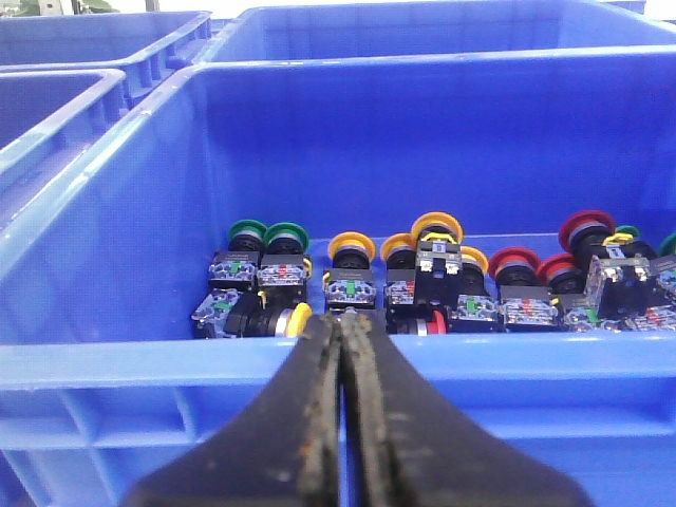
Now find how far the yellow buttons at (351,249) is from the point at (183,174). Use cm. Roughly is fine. That's roughly 14 cm.
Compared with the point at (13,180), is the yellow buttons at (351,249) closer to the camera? no
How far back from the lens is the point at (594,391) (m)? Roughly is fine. That's 0.14 m.
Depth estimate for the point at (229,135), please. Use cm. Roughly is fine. Maybe 42 cm.
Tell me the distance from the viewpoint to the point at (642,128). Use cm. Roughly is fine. Around 42 cm.
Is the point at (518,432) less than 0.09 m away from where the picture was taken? no
